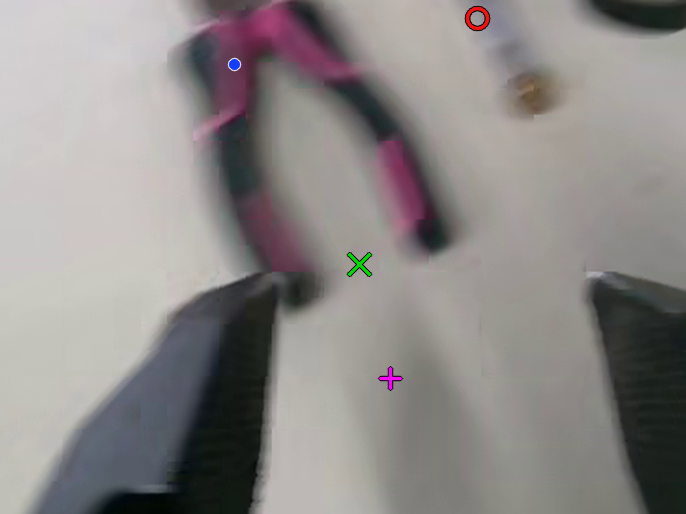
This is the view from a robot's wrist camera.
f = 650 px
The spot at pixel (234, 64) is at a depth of 19 centimetres.
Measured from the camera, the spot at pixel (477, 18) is 20 centimetres away.
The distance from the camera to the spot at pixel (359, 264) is 17 centimetres.
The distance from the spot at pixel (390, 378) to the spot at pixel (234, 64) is 10 centimetres.
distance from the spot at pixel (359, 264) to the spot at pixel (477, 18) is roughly 9 centimetres
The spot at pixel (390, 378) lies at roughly 15 centimetres from the camera.
